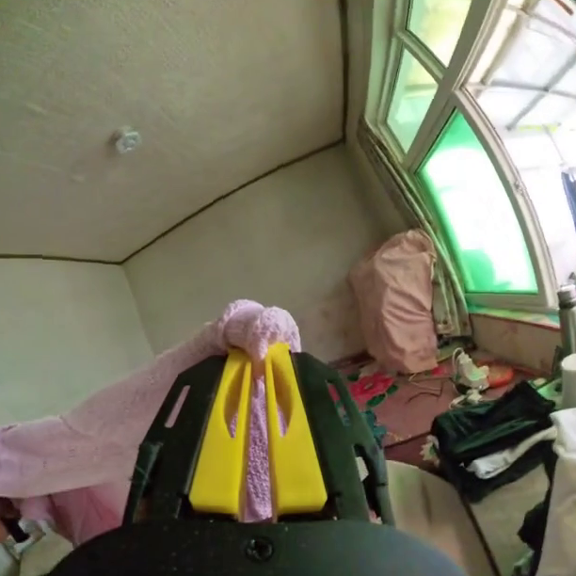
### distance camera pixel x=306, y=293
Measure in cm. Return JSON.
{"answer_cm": 272.1}

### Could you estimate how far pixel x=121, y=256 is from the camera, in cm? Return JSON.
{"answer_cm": 308.0}

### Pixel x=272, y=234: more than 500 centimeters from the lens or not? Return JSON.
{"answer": false}

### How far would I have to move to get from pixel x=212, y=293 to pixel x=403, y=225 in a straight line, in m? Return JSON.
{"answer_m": 2.086}

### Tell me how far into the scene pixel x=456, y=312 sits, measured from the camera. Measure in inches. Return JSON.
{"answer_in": 65.7}

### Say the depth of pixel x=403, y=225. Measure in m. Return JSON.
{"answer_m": 2.116}

